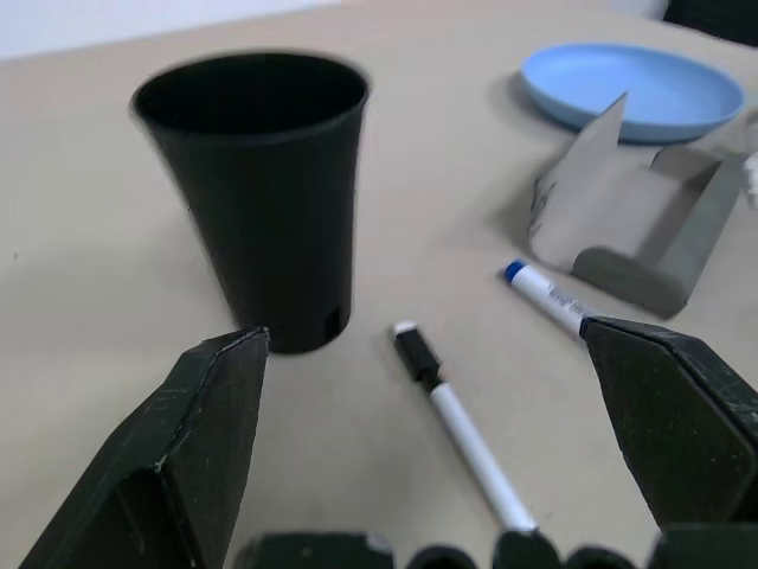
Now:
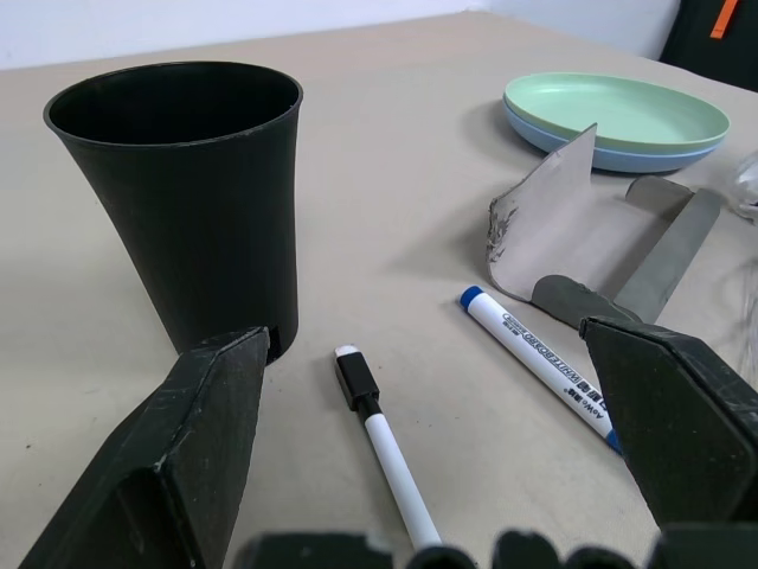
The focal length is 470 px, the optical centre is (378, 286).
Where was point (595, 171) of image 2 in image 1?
[621, 142]
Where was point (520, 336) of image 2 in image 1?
[566, 306]
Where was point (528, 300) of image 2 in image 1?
[570, 271]
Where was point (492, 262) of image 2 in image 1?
[532, 235]
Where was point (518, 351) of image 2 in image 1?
[564, 321]
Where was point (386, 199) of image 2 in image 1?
[419, 177]
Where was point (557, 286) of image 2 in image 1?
[599, 257]
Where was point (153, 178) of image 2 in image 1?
[244, 168]
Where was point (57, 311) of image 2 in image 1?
[117, 299]
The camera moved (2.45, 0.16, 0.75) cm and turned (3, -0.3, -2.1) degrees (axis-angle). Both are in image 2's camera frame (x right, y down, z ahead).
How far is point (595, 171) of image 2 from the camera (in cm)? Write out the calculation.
In image 1: (621, 142)
Lens distortion: small
With the camera's turn undone = (621, 142) rotated by (-3, 0.3, 2.1) degrees = (625, 177)
Shift in x = 625 - 595 = 30 px
Pixels from centre = 625 - 378 = 247 px
Depth = (focal length * move right - pixels from centre * move ahead) / shift = (470 * 2.45 - 247 * 0.75) / 30 = (1151.5 - 185.25) / 30 = 966.25 / 30 = 32.2 cm
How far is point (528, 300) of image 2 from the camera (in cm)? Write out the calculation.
In image 1: (570, 271)
Lens distortion: small
With the camera's turn undone = (570, 271) rotated by (-3, 0.3, 2.1) degrees = (573, 303)
Shift in x = 573 - 528 = 45 px
Pixels from centre = 573 - 378 = 195 px
Depth = (focal length * move right - pixels from centre * move ahead) / shift = (470 * 2.45 - 195 * 0.75) / 45 = (1151.5 - 146.25) / 45 = 1005.25 / 45 = 22.3 cm
